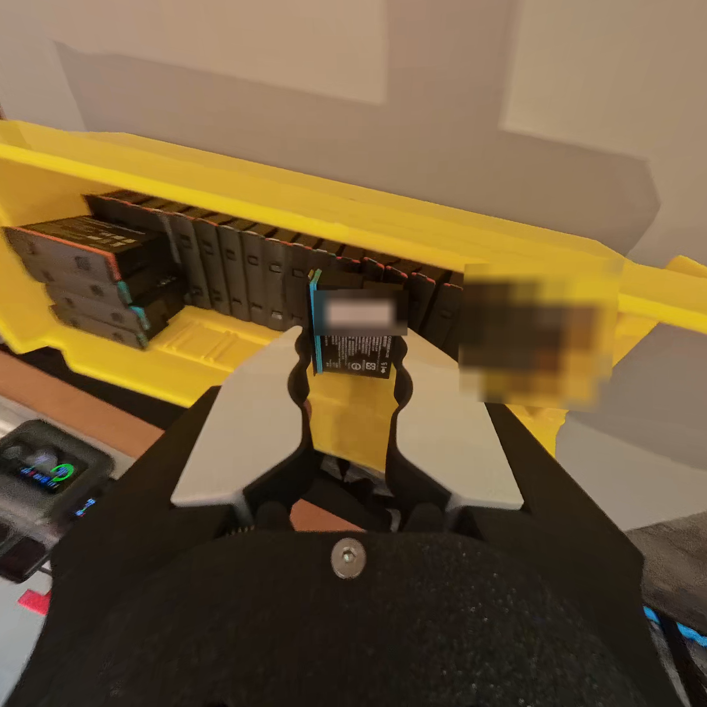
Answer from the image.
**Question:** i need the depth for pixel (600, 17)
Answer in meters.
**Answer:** Close to 0.106 m.

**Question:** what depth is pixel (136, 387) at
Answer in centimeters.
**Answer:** Roughly 15.2 cm.

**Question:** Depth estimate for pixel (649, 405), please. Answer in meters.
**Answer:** Pixel (649, 405) sits about 0.196 m away.

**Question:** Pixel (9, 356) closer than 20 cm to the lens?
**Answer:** nope

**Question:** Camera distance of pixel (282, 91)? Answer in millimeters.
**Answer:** Depth: 144 mm.

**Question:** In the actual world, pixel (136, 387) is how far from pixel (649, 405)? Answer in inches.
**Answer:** About 12.2 in.

